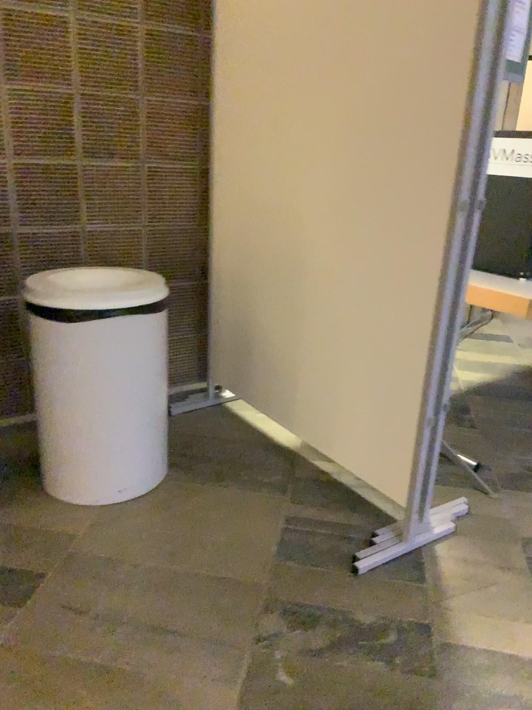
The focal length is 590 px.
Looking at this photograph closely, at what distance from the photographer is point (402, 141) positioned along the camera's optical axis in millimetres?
1598

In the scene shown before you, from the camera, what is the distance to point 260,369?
2352mm

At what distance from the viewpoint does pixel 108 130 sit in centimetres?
230

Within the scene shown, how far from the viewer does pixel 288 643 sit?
1471mm

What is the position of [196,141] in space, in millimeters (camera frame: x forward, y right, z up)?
(2518, -290, 876)

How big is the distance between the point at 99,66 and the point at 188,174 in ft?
1.76

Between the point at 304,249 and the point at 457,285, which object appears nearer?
the point at 457,285

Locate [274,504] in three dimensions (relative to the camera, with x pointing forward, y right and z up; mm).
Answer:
(2043, 32, -544)

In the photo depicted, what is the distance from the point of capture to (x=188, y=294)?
8.98 ft

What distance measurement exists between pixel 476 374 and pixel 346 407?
166 centimetres

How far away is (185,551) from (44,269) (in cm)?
123

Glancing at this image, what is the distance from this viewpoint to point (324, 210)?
6.22ft

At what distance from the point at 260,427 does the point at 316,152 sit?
46.7 inches

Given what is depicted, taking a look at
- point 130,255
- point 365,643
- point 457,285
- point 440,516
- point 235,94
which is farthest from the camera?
point 130,255

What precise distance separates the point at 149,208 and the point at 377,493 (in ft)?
4.83

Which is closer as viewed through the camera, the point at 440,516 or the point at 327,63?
the point at 327,63

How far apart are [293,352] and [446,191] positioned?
847 mm

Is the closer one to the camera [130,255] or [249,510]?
[249,510]

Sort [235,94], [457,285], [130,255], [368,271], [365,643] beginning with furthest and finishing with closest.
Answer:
[130,255] → [235,94] → [368,271] → [457,285] → [365,643]

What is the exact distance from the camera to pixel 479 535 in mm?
1903

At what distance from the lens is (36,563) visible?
1705 millimetres

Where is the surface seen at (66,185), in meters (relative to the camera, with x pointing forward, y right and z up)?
(2.28, -0.76, 0.62)

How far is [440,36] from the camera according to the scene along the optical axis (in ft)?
4.72
